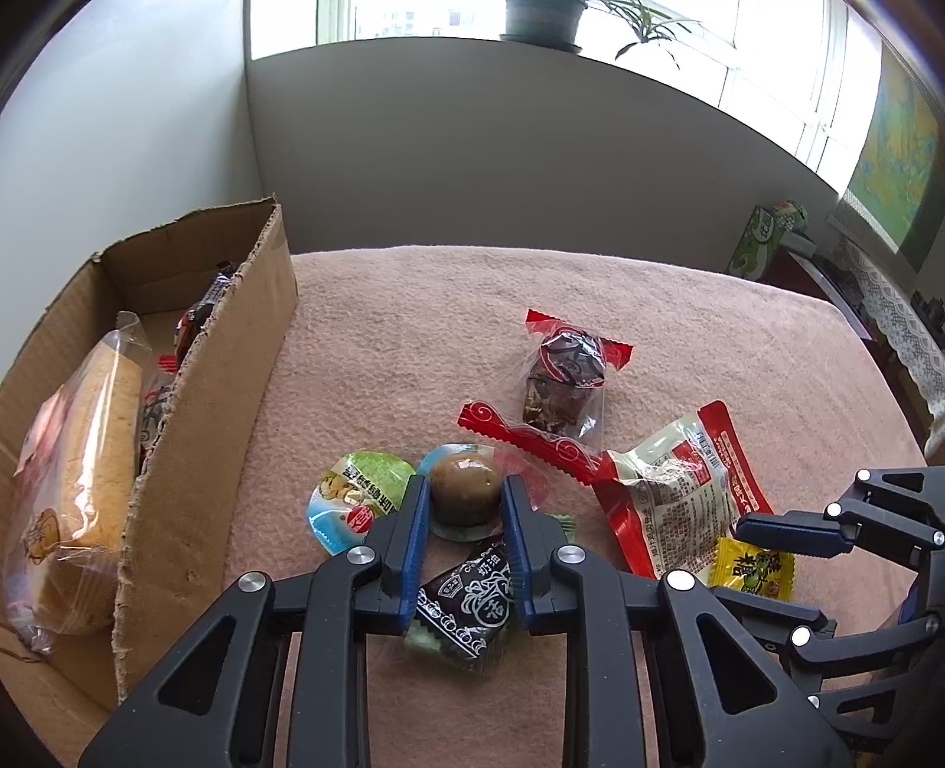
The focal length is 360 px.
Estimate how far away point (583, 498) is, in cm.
13.3
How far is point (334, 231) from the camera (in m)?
0.606
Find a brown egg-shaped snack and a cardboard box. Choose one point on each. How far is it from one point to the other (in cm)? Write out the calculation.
Brown egg-shaped snack: pixel (464, 481), depth ≈ 11.4 cm
Cardboard box: pixel (192, 441), depth ≈ 8.3 cm
Gap across the image ≈ 8.0 cm
Depth gap = 11.4 − 8.3 = 3.1 cm
Total distance = √(gap across the image² + depth gap²) = √(8.0² + 3.1²) = 8.6 cm
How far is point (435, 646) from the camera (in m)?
0.088
